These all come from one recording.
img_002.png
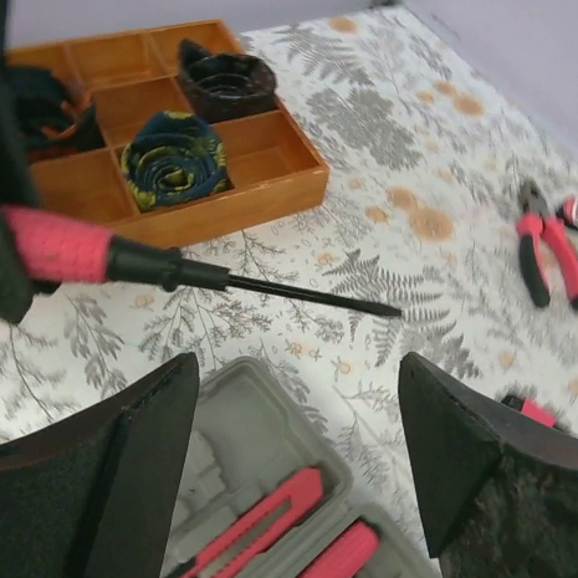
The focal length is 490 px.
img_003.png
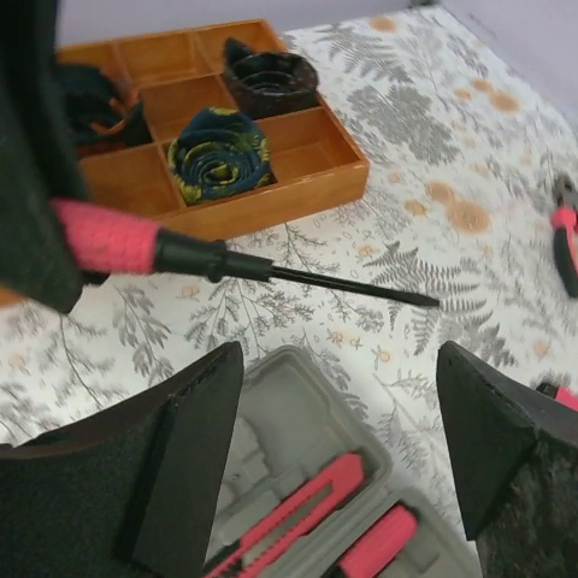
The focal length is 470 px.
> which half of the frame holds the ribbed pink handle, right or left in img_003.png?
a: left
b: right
a
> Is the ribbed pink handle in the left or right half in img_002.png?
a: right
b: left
b
